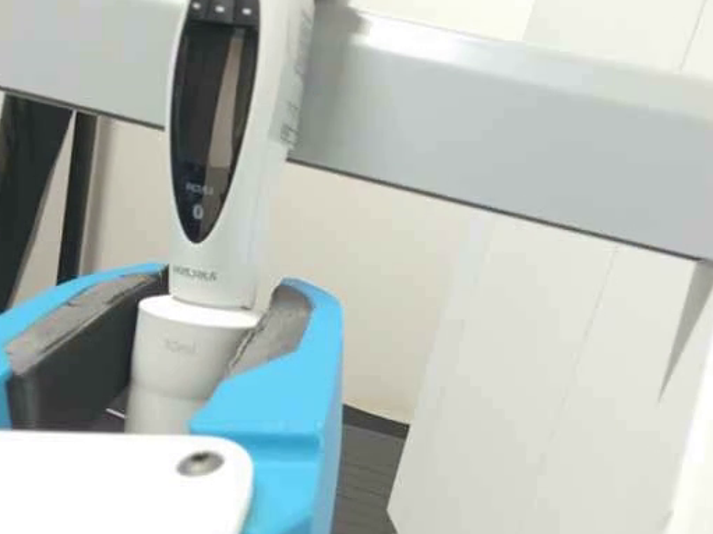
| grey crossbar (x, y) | column 546, row 144 |
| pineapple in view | No. |
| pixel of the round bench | Not found. |
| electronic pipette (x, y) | column 211, row 116 |
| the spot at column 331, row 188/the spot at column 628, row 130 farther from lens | spot at column 331, row 188 |
